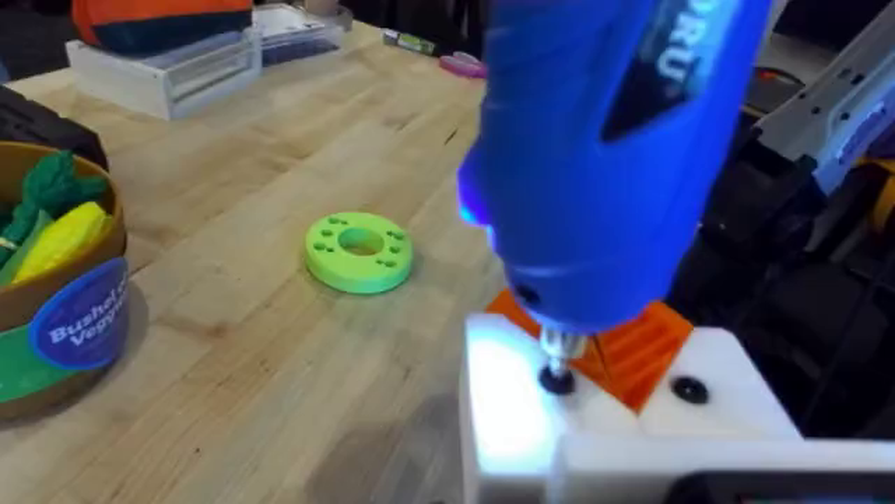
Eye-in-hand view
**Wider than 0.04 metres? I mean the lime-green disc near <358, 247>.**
yes

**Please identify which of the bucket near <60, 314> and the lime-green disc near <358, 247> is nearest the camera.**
bucket

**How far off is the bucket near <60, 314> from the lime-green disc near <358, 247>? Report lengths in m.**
0.224

